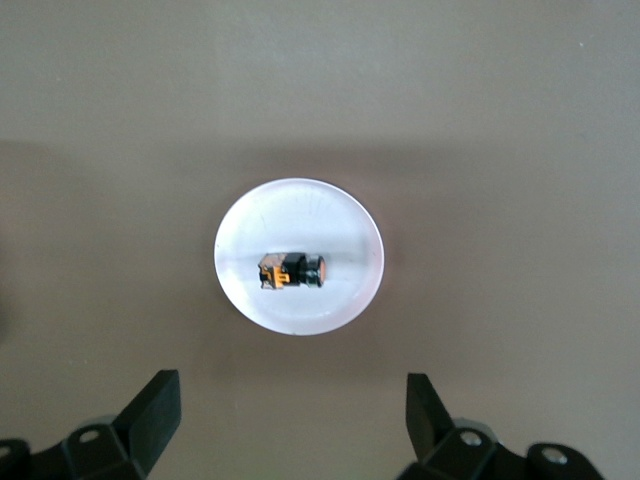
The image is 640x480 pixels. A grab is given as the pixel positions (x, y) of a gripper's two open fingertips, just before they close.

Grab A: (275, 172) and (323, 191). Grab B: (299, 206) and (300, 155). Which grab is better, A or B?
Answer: B

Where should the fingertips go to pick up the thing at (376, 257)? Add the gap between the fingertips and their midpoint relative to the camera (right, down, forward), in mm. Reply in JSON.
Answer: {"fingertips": [[292, 156], [293, 208]], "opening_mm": 55, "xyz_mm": [-31, -62, 409]}

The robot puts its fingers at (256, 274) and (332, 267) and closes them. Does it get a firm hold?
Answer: Yes

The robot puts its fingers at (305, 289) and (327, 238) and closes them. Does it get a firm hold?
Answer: Yes

